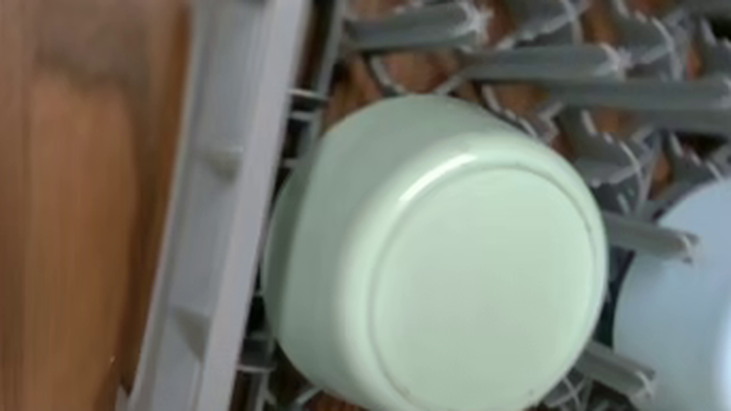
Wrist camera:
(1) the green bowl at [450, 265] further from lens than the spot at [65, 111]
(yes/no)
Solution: No.
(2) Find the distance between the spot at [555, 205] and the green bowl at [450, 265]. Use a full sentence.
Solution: In the real scene, the spot at [555, 205] and the green bowl at [450, 265] are separated by 0.039 meters, point to point.
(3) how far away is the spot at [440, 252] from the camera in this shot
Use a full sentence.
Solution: The estimated depth of the spot at [440, 252] from the camera is 0.208 meters.
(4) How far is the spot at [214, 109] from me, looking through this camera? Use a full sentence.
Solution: From the lens, the spot at [214, 109] is about 0.203 meters away.
